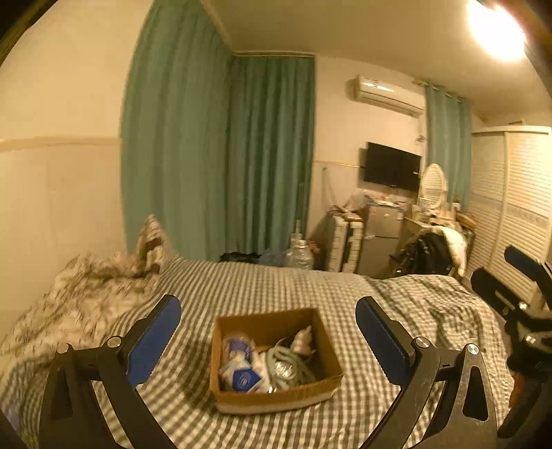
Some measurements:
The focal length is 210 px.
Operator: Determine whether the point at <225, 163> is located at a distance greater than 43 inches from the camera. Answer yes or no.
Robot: Yes.
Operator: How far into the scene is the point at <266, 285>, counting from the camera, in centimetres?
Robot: 68.6 centimetres.
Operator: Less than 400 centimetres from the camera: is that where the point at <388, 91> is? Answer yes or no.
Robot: Yes.
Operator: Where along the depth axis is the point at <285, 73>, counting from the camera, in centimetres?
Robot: 187.6 centimetres.
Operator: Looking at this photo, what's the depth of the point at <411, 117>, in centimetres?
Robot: 180.4 centimetres.
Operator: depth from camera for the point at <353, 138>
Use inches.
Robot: 78.7 inches.
